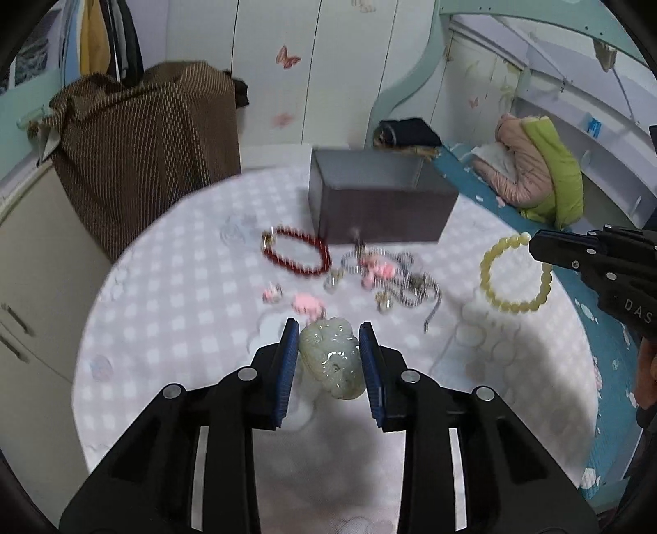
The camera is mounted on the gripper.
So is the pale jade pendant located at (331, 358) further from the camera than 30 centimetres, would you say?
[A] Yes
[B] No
B
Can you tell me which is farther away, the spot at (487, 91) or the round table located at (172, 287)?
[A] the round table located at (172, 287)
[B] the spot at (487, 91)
B
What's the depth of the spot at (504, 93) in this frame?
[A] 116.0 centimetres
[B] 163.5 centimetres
A
